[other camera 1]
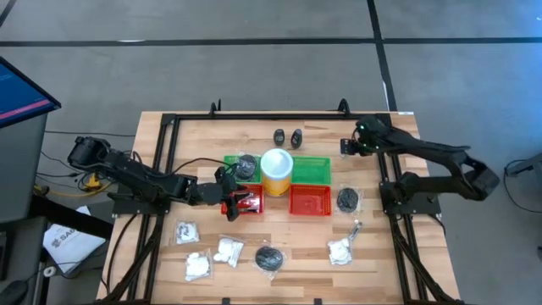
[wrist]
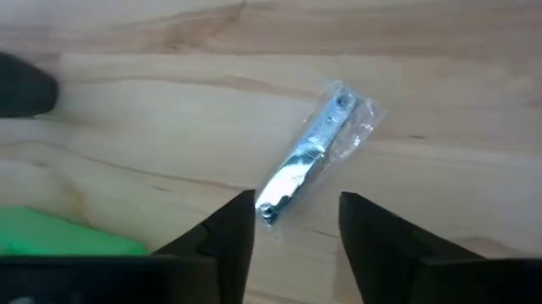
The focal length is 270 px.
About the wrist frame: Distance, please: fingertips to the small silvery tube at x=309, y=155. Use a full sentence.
Distance from the claw tips to the small silvery tube at x=309, y=155 is estimated at 4.3 centimeters.
